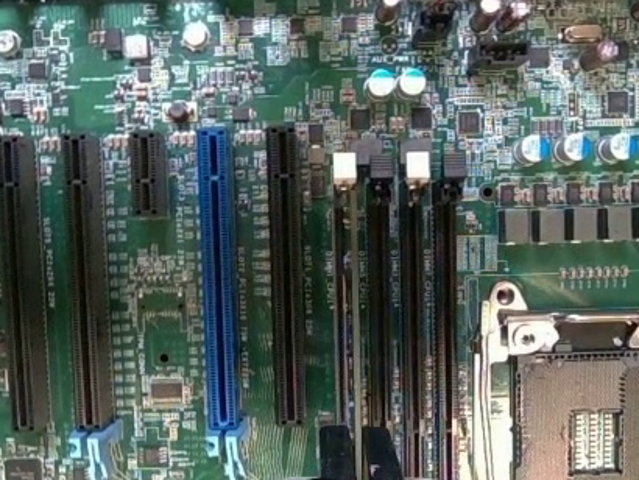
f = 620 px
Point (134,393) is at a depth of 0.192 m.
Going straight from point (621,329) to point (518,329) covers 0.033 m.
The distance between the lens and point (75,381) is 0.186 m.
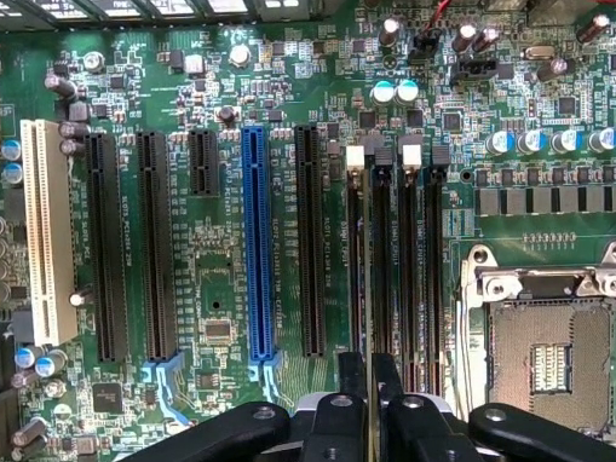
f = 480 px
Point (530,1) is at a depth of 0.178 m.
Going straight from point (148,143) to point (96,318) covers 0.072 m.
The distance between the lens and point (614,110) is 0.184 m.
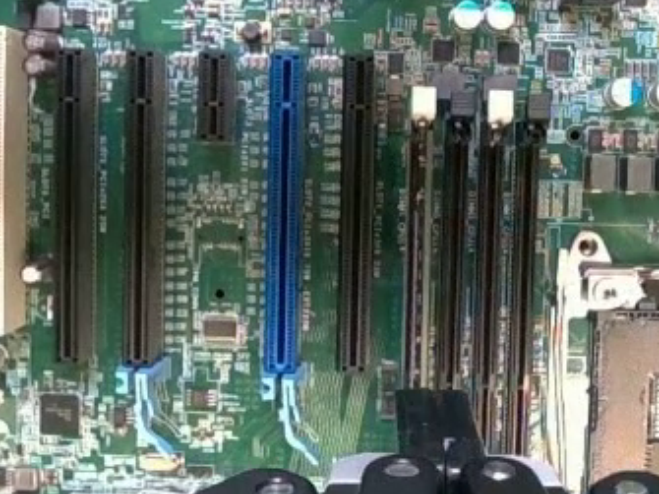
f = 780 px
Point (400,89) is at a depth of 0.223 m.
Going straight from point (400,89) to point (538,81) covers 0.040 m.
The distance between the lens and point (315,404) is 0.234 m.
